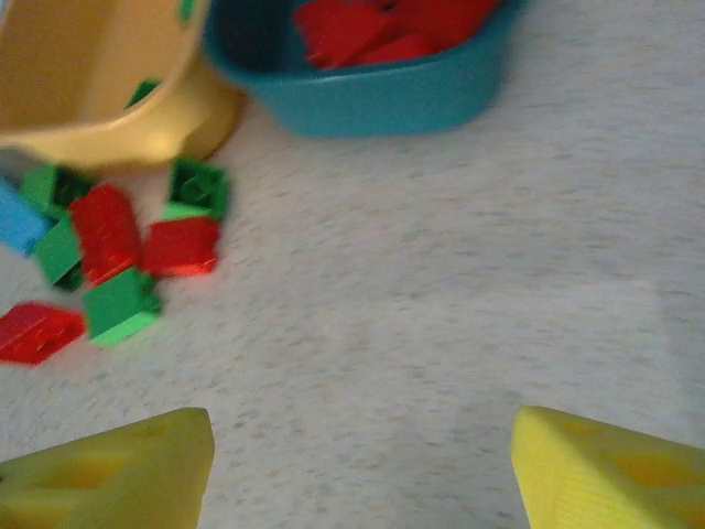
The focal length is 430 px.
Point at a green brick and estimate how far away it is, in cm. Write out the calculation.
Location: (57, 250)
Edge pixels: (49, 230), (72, 290)
Size in pixels = sqrt((72 - 49)**2 + (290 - 230)**2) = 64 px
Actual size ~ 4.2 cm
Depth = focal length * actual size / size in pixels = 430 * 4.2 / 64 = 28.2 cm
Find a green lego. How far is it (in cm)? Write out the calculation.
Location: (121, 305)
Edge pixels: (88, 325), (153, 288)
Size in pixels = sqrt((153 - 88)**2 + (325 - 288)**2) = 75 px
Actual size ~ 4.1 cm
Depth = focal length * actual size / size in pixels = 430 * 4.1 / 75 = 23.5 cm
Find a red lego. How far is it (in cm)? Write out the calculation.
Location: (101, 215)
Edge pixels: (80, 239), (137, 227)
Size in pixels = sqrt((137 - 80)**2 + (239 - 227)**2) = 58 px
Actual size ~ 3.5 cm
Depth = focal length * actual size / size in pixels = 430 * 3.5 / 58 = 25.9 cm
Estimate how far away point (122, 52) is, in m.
0.340
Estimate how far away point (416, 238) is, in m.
0.223
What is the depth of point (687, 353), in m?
0.173
